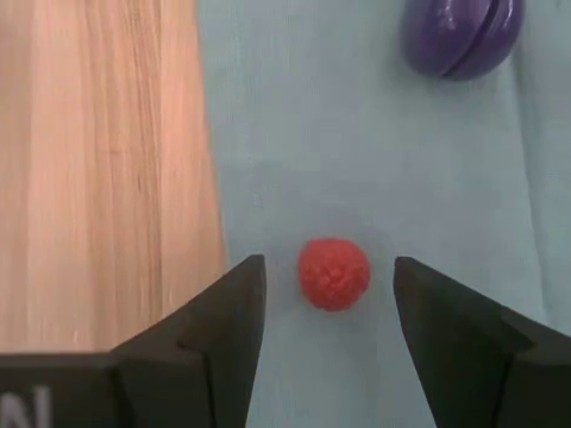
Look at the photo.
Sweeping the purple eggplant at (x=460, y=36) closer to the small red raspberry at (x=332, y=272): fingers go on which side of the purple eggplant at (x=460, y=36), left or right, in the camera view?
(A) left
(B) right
B
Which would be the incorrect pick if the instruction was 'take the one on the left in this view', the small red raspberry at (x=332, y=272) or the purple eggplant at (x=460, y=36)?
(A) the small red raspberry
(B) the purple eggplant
B
